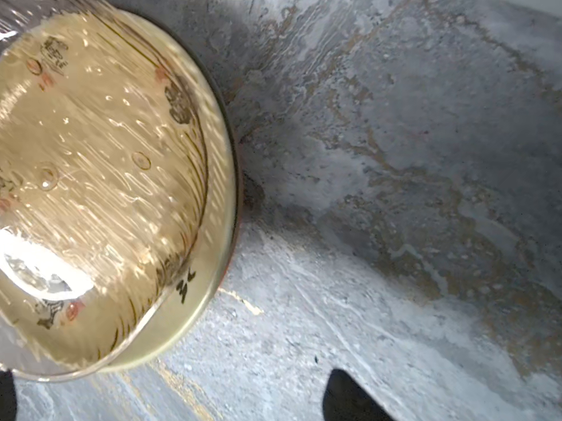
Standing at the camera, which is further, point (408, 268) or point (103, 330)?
point (408, 268)

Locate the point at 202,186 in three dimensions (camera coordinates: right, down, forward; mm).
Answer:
(-31, -9, 147)

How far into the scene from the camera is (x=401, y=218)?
0.575 feet

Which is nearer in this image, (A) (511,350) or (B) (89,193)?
(B) (89,193)

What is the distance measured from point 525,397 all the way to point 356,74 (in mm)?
128

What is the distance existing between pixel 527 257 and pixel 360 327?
6.3 cm

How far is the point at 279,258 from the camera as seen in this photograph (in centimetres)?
18.3

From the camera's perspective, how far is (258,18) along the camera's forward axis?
173mm

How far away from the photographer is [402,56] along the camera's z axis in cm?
16.9

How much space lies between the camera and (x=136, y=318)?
0.503ft

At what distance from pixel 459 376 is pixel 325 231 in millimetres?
69

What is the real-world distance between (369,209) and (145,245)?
0.307ft

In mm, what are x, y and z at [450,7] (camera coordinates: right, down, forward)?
(62, -74, 166)

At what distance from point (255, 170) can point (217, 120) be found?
4.1 cm

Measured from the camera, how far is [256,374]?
0.189 m

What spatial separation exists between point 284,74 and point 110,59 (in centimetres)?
7.7

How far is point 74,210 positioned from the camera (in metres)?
0.155

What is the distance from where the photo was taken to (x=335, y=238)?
0.587ft

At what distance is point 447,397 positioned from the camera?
18.0 centimetres

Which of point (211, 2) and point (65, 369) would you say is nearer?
point (65, 369)

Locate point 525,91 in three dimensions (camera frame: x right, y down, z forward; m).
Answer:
(0.084, -0.042, 0.166)
